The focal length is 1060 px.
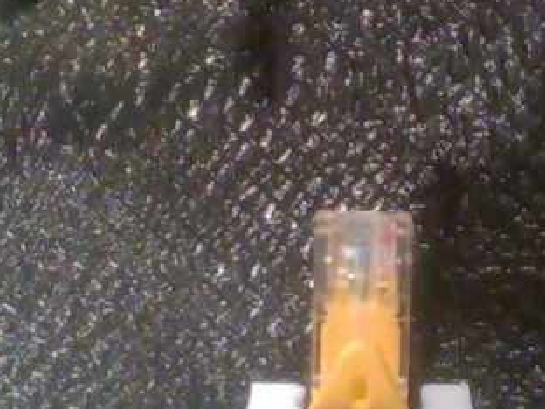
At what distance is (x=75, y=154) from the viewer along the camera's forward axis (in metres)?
0.39

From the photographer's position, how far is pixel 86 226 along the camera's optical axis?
0.39 m

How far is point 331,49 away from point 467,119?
54 mm

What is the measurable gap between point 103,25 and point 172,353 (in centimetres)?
12.1

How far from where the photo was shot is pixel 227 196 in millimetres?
373

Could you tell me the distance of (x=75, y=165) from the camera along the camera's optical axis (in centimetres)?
38.9

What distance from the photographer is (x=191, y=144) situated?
1.245 ft

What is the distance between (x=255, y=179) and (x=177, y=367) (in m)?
0.07

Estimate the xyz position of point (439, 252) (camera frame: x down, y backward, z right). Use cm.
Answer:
(1.6, -35.3, 5.6)

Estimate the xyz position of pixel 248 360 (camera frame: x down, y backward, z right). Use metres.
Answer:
(0.053, -0.363, -0.008)

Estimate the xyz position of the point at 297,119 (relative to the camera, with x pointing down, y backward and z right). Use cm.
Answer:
(-3.0, -37.1, 0.9)

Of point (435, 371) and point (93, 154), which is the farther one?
point (93, 154)

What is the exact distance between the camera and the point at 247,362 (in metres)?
0.36

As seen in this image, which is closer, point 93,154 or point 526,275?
point 526,275

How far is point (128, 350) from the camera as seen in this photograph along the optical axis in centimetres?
37.4

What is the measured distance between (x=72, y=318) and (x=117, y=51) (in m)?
0.10

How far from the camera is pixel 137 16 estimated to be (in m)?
0.39

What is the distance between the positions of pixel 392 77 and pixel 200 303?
10.2cm

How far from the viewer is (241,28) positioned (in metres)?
0.38

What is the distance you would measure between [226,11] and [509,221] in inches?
4.96
